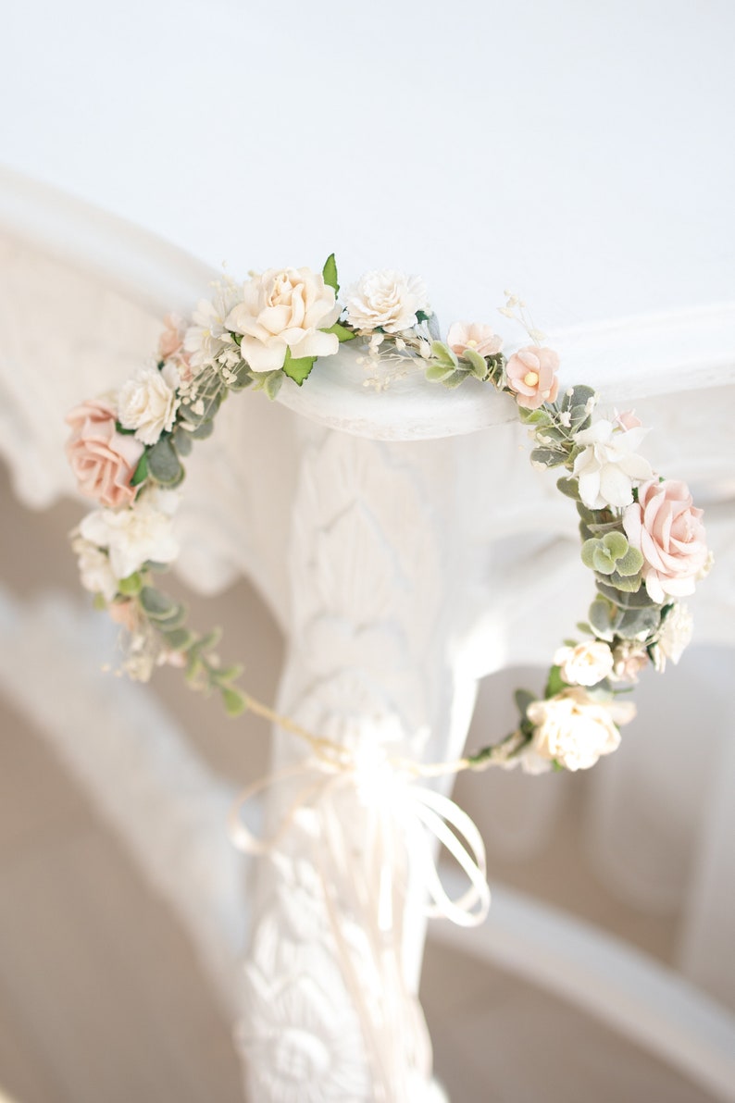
(1) Can you measure the small white blossom at x=135, y=532 to the white flower at x=285, y=317?
Solution: 4.9 in
(2) Is it the case that the surface at x=29, y=471 is closer to the camera than the small white blossom at x=135, y=532?
Solution: No
(3) Please compare the white carved pillar and the floral crown and say which is nearer to the camera.
Solution: The floral crown
(4) What's the camera's distance to the surface at x=120, y=489?
Solution: 24.9 in
(5) Depth to the white flower at x=285, y=317, please.
Solution: 22.1 in
